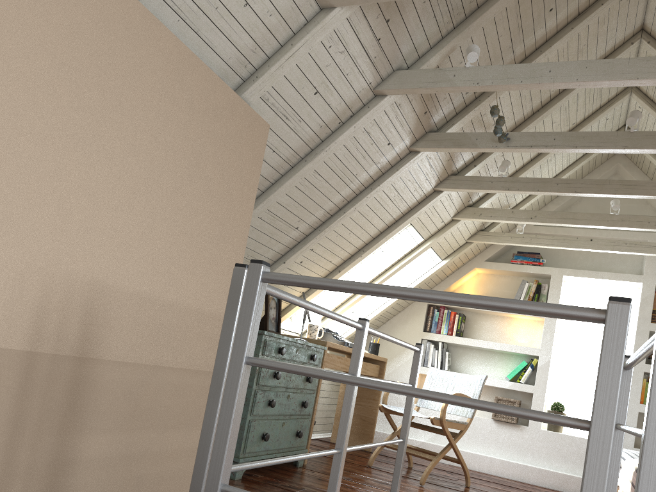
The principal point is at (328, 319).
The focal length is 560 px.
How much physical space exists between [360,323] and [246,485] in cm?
127

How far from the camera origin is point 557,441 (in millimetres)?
4655

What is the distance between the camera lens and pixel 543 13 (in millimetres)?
2669

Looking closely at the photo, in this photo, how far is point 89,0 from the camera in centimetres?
142

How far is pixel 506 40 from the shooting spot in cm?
269

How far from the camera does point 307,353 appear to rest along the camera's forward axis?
3.37 meters

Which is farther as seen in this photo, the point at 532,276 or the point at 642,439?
the point at 532,276

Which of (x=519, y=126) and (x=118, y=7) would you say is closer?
(x=118, y=7)

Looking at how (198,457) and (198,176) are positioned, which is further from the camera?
(198,176)

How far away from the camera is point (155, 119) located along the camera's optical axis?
5.52ft

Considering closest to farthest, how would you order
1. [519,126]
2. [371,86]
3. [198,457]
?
1. [198,457]
2. [371,86]
3. [519,126]

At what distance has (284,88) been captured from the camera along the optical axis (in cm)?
221

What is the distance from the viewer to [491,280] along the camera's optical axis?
5.27 m

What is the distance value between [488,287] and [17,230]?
4.53m

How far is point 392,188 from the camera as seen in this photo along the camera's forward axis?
3.30 meters

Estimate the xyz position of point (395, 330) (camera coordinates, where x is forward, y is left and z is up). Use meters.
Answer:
(5.35, -0.64, -0.10)

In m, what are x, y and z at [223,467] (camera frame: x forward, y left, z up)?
(1.08, 0.20, -0.28)

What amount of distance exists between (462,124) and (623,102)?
5.72 feet

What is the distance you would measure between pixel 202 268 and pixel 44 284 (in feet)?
2.06

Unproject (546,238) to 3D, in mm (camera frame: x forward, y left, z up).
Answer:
(4414, -1714, 632)

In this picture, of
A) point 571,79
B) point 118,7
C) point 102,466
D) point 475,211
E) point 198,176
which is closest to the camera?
point 118,7

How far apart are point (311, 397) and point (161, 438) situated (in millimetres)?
1659

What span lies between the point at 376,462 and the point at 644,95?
316cm
